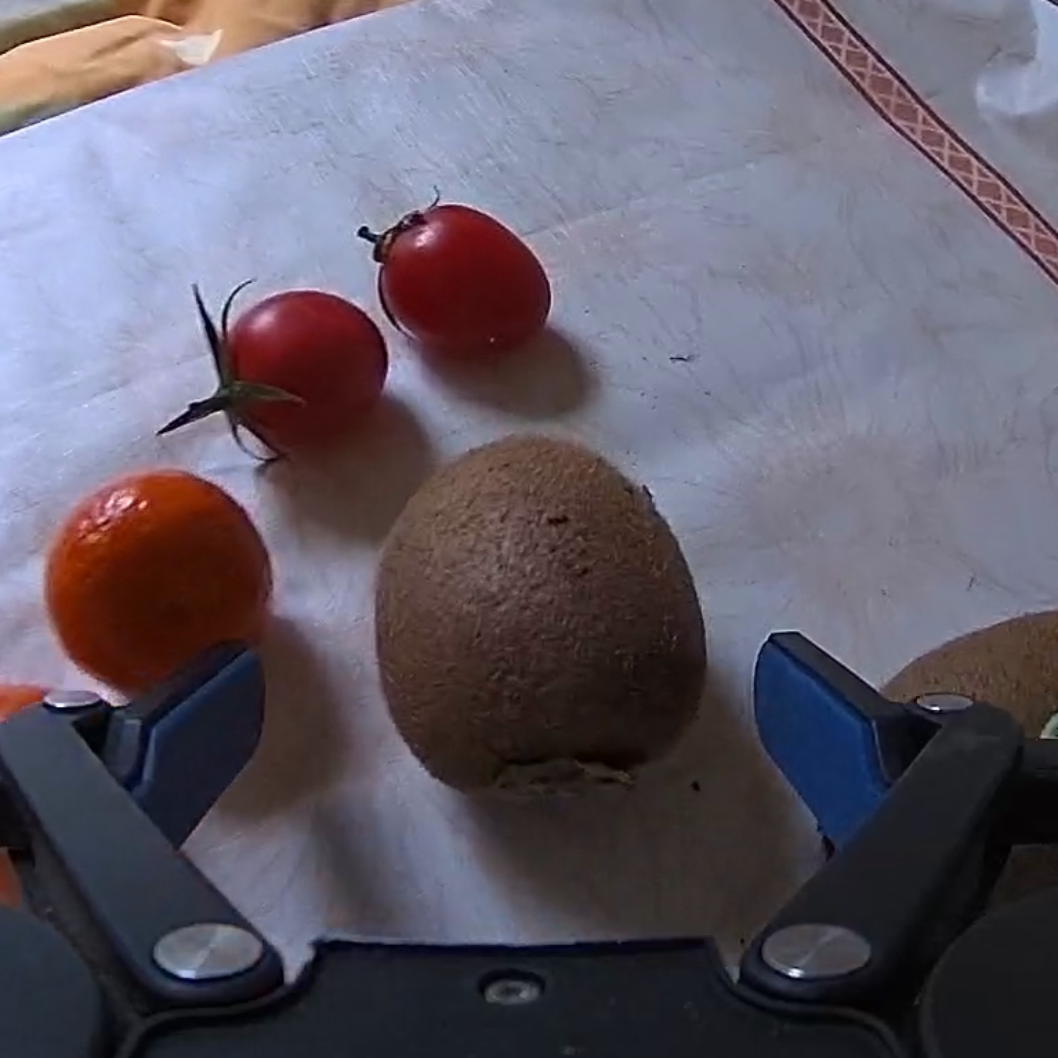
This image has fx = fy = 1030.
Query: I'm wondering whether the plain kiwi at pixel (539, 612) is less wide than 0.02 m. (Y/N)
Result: N
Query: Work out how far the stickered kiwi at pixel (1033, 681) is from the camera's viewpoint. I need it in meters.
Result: 0.141 m or so.
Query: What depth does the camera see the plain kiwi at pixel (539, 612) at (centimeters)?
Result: Approximately 14.8 cm.
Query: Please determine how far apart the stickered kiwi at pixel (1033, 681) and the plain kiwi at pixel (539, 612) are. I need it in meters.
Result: Around 0.078 m, point to point.
